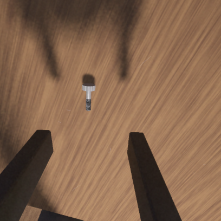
**Find the difference in distance from the camera, point (110,220) versus point (97,127). Report lengths in centimeters. No need to be exact.**
8

**Tell me if point (156,116) is nearer to the camera than 30 centimetres. Answer yes or no.**
Yes.

**From this vantage point, how far off is the bolt at (89,90), in centimeters? No need to be exact.**
14

**Find the depth of point (131,42). Report lengths in centimeters. No need to be exact.**
14

